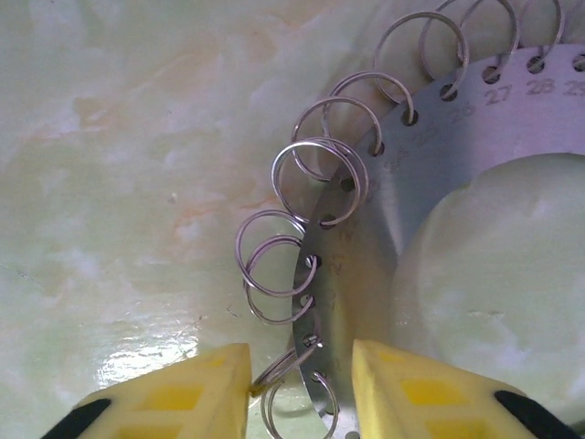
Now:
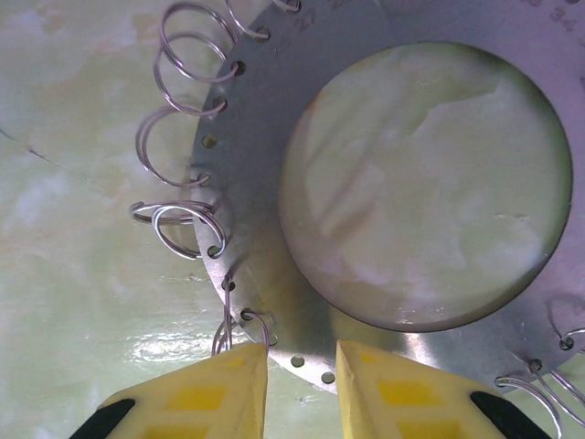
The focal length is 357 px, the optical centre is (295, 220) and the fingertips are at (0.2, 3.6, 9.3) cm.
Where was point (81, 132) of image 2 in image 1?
[17, 226]
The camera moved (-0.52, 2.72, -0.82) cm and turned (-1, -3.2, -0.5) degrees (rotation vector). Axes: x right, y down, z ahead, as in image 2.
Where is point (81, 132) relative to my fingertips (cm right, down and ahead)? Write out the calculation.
Same point in image 1: (17, 226)
Lens distortion: small
Without the rotation = (17, 226) rotated by (1, 3.2, 0.5) degrees = (48, 217)
Parallax in y = 217 - 132 = 85 px
Pixels from centre = 217 - 220 = -3 px
Depth = (focal length * move down - pixels from centre * move ahead) / parallax = (357 * 2.72 - (-3) * (-0.82)) / 85 = (971.04 - 2.46) / 85 = 968.58 / 85 = 11.4 cm
Right of the camera = (x - centre x) * depth / focal length = (81 - 295) * 11.4 / 357 = -6.8 cm
Down from the camera = (y - centre y) * depth / focal length = (132 - 220) * 11.4 / 357 = -2.8 cm
From the fingertips = (right, down, depth) - fingertips = (-6.8, -2.8, 11.4) - (0.2, 3.6, 9.3) = (-7.0, -6.4, 2.1) cm
Between the fingers? no
